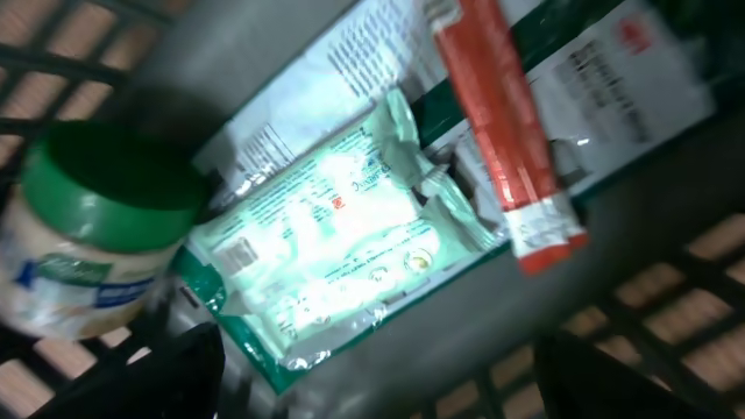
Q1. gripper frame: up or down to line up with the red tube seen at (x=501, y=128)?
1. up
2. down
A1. 1. up

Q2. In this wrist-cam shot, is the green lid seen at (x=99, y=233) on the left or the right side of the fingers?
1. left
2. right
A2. 1. left

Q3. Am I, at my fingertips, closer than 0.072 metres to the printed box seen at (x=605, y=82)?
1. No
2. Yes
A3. 1. No

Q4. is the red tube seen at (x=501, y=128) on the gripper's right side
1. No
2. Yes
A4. 2. Yes

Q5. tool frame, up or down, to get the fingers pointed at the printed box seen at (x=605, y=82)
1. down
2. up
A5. 2. up

